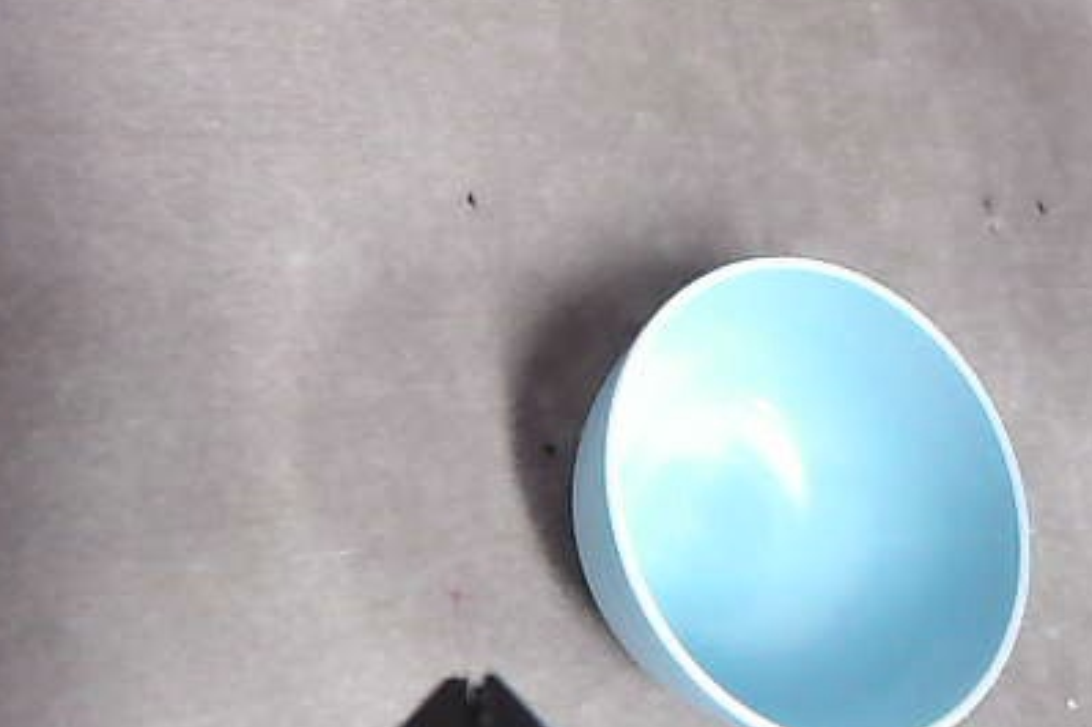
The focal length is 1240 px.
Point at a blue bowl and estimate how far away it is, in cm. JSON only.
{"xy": [799, 517], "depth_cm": 34.6}
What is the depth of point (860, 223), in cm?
39.0
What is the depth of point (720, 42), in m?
0.386
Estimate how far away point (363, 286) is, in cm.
32.0
